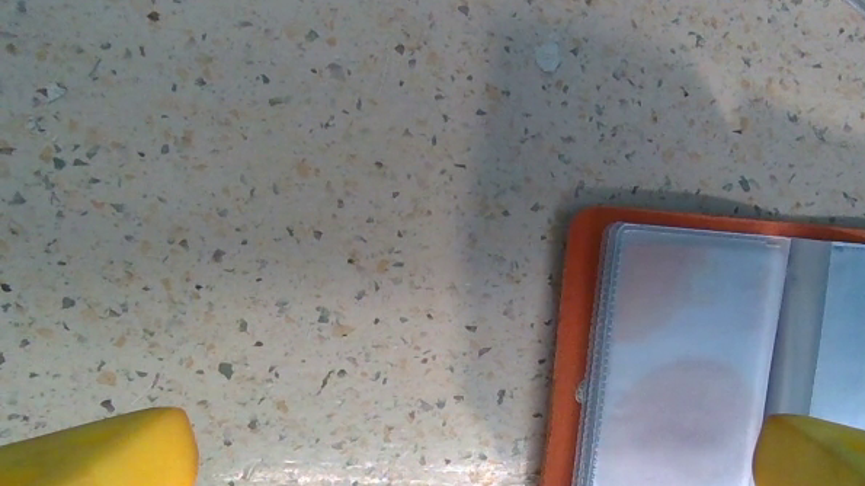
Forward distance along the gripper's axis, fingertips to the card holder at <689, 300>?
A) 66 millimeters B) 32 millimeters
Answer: A)
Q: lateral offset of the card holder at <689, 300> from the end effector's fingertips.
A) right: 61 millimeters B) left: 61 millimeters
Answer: A)
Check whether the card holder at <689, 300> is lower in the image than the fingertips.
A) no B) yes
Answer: A)
